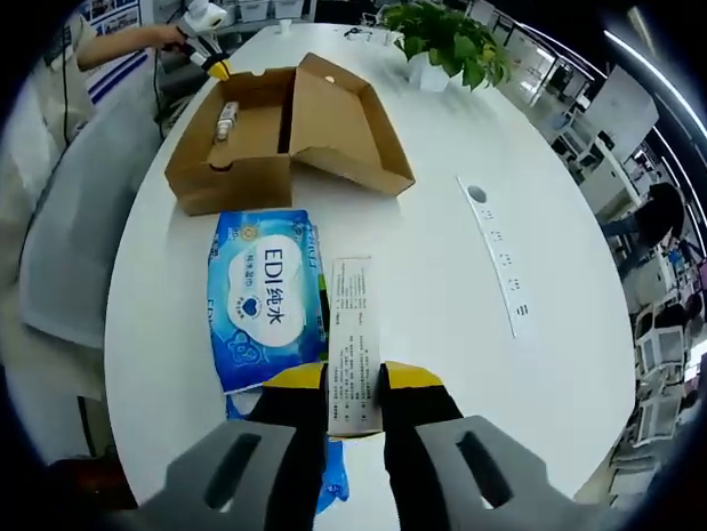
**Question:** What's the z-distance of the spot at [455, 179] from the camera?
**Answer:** 0.38m.

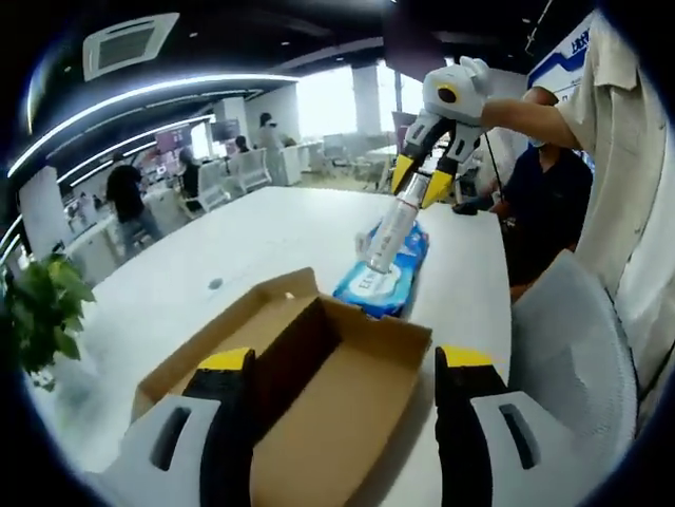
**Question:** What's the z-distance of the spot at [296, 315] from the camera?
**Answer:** 0.26m.

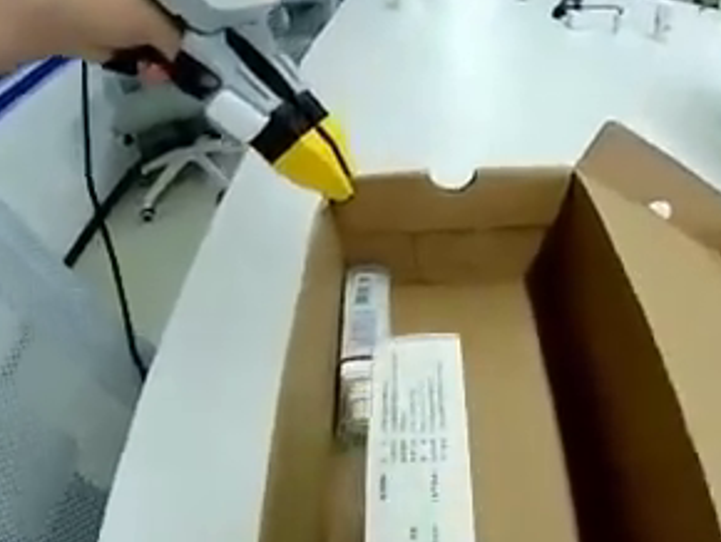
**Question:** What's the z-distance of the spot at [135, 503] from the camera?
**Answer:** 0.26m.

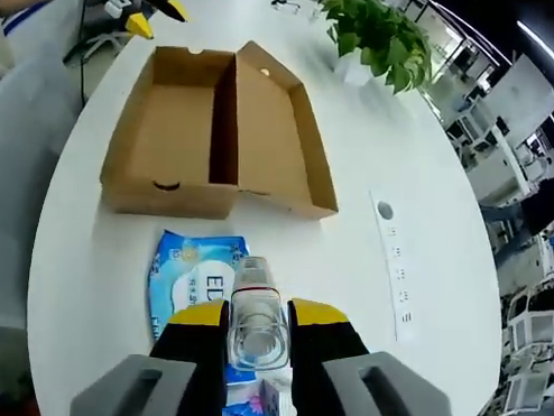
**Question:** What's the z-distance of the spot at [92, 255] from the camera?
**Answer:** 0.23m.

